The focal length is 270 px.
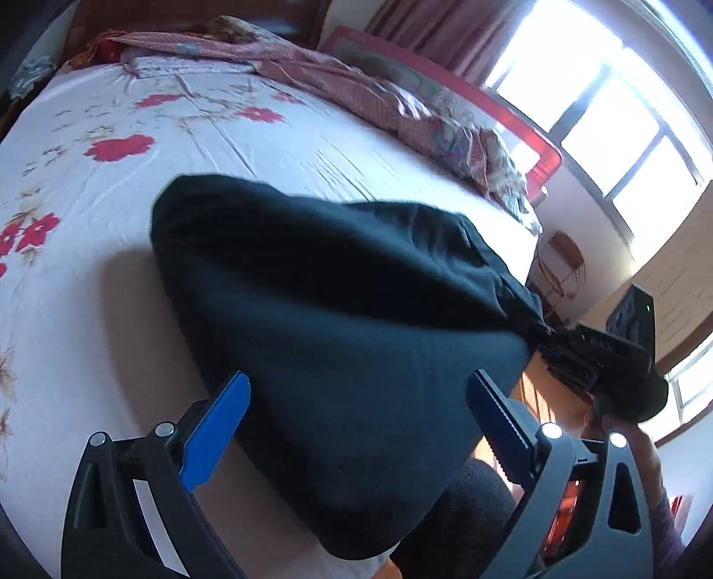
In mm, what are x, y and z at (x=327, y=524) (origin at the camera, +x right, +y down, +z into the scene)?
(-14, 108, 99)

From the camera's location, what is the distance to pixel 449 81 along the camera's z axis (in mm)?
1060

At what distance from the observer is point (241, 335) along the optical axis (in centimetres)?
13.8

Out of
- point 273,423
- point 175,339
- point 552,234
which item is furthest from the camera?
point 552,234

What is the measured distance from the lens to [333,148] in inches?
18.00

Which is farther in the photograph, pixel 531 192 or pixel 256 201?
pixel 531 192

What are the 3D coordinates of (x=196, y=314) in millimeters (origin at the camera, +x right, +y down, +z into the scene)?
(-93, 9, 142)

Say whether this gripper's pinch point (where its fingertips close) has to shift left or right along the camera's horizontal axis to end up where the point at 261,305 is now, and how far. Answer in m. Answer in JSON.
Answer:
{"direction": "left", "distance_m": 0.055}

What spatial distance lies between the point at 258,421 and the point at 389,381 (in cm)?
7.8

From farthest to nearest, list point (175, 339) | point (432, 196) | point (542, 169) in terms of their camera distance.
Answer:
point (542, 169)
point (432, 196)
point (175, 339)

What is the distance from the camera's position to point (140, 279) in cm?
15.7

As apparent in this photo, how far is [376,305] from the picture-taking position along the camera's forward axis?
0.193 metres

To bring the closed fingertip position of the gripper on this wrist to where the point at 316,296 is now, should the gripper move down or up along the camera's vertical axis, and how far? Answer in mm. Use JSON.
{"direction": "up", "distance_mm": 37}

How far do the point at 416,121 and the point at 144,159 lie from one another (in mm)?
718

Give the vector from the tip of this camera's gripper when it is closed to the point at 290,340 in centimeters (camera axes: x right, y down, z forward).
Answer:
(-3.6, -1.2, 1.7)

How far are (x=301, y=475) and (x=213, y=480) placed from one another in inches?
2.47

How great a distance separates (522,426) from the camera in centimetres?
6.6

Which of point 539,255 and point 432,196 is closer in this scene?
point 432,196

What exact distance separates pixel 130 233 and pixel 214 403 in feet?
0.641

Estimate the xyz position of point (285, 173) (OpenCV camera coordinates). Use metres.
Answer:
(-0.094, -0.168, 0.330)

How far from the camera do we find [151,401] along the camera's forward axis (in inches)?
4.82

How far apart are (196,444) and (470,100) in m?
1.600

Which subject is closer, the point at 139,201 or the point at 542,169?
the point at 139,201

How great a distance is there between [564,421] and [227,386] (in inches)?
75.69

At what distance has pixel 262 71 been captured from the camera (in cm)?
66.3

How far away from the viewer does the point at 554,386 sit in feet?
4.470

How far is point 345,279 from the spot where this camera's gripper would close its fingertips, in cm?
7.6
